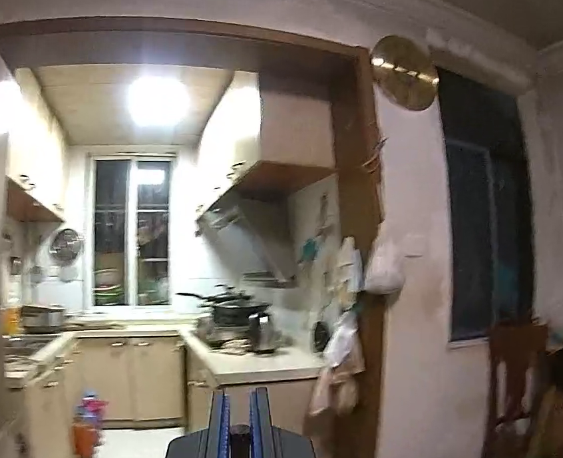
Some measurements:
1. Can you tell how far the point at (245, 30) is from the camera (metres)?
1.45 m
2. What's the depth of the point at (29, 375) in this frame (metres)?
1.39 m
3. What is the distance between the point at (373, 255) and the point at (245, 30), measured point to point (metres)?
0.98 m
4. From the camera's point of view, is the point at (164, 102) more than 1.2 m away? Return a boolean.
True
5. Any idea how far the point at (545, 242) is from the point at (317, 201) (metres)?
1.37 m
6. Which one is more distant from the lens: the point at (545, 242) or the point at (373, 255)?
The point at (545, 242)
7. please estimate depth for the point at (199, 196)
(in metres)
3.20 m
